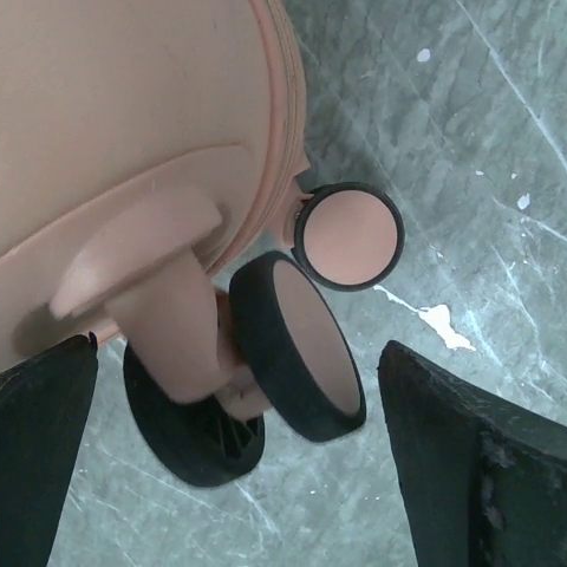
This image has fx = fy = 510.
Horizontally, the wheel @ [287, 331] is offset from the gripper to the right.
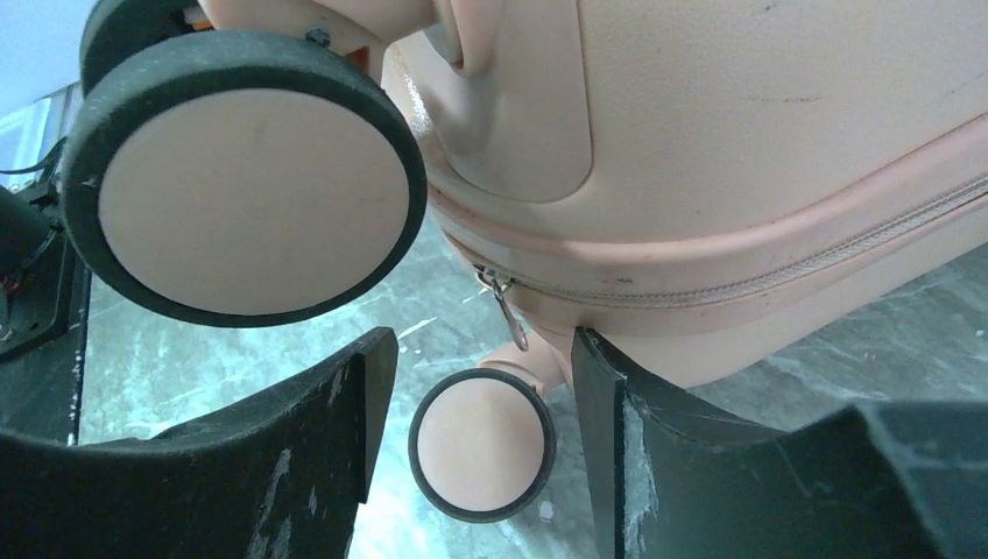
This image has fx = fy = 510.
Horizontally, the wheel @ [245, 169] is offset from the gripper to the left.
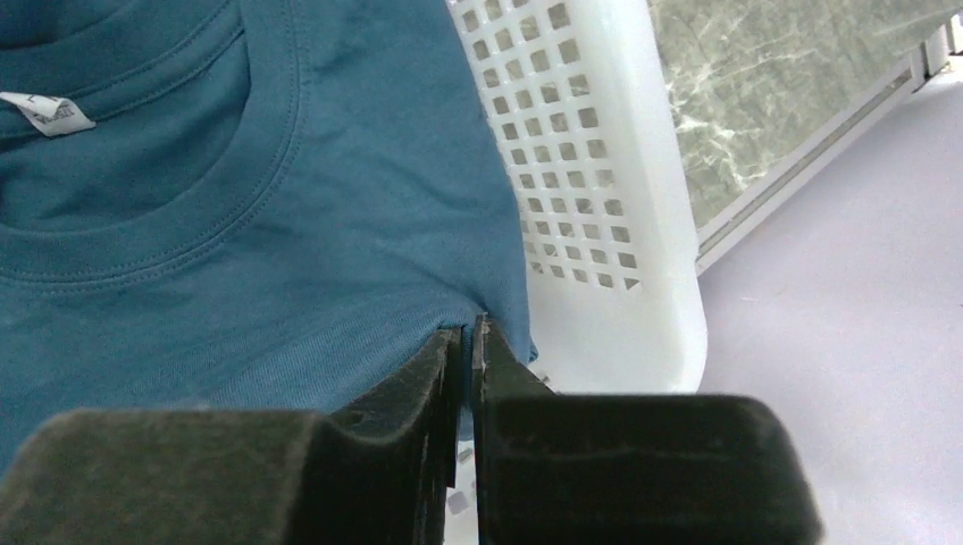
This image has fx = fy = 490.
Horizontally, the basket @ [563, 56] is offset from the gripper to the right.
